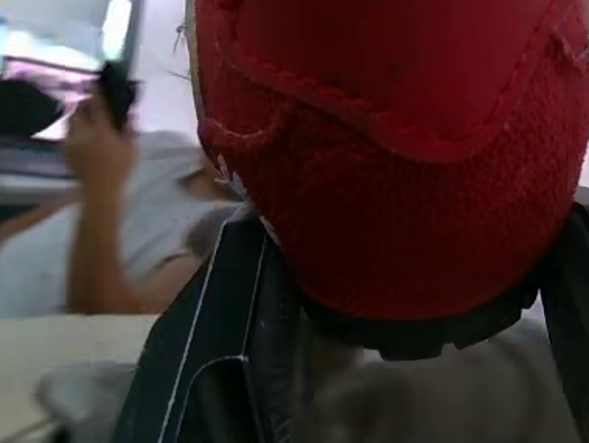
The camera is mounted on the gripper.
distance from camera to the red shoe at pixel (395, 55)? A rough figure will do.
About 58 millimeters from the camera.
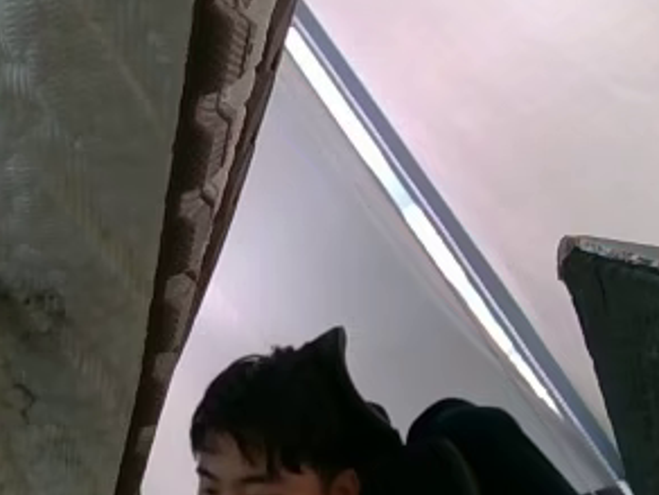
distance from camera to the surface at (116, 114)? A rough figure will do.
About 87 millimeters from the camera.
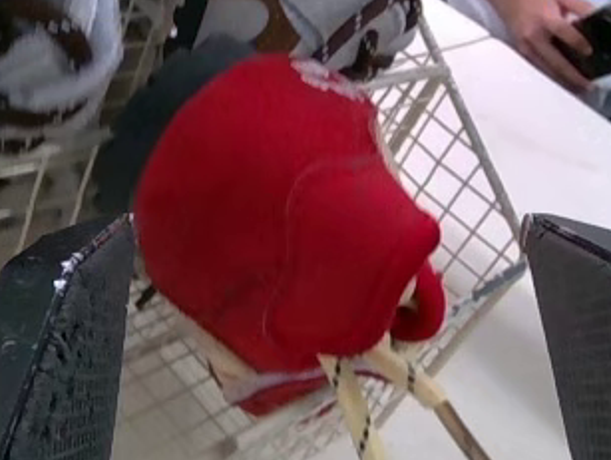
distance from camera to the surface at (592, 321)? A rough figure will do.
About 86 millimeters from the camera.
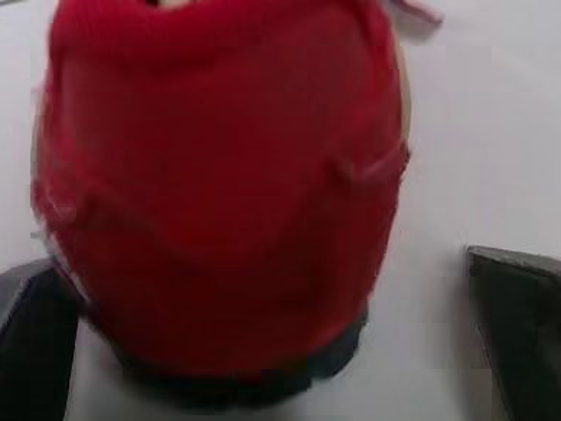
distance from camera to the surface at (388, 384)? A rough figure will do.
About 94 millimeters from the camera.
